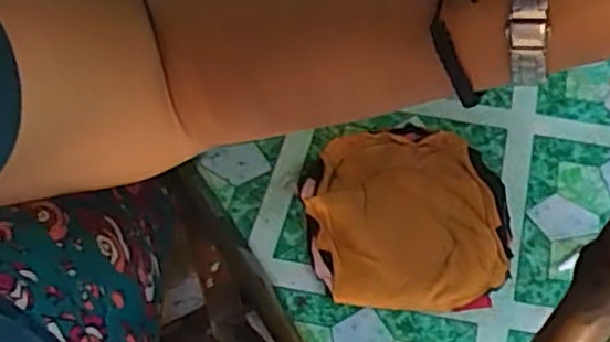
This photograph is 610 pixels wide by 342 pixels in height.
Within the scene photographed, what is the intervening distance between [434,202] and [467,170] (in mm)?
39

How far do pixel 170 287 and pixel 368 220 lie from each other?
560 mm

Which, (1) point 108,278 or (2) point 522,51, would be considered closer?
(2) point 522,51

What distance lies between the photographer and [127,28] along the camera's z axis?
0.321 meters

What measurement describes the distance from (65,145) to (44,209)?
0.346 meters

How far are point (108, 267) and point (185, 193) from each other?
135 mm

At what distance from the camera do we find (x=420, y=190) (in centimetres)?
56.1

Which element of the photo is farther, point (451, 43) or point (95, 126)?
point (95, 126)

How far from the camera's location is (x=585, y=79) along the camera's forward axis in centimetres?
63.5

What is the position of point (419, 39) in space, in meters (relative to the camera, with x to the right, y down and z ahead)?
(0.044, -0.051, 0.277)

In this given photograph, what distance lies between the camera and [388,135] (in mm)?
591

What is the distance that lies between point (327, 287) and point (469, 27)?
301mm

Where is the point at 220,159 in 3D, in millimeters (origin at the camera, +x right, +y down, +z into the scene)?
(-70, -9, 588)

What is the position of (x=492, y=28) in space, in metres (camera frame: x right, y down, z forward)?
(0.067, -0.051, 0.258)

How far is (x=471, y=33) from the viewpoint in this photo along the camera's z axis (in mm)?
263

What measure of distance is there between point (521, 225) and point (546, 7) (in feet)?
1.110

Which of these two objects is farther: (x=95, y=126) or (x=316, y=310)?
(x=316, y=310)

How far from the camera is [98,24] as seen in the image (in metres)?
0.318

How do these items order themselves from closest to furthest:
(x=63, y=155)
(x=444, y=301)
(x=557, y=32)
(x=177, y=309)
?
(x=557, y=32)
(x=63, y=155)
(x=444, y=301)
(x=177, y=309)

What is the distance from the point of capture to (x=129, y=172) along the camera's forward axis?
35.0 centimetres

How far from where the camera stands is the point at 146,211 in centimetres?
67.1

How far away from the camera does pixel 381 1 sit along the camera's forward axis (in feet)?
0.910

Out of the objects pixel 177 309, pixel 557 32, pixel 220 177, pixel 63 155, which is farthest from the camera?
pixel 177 309
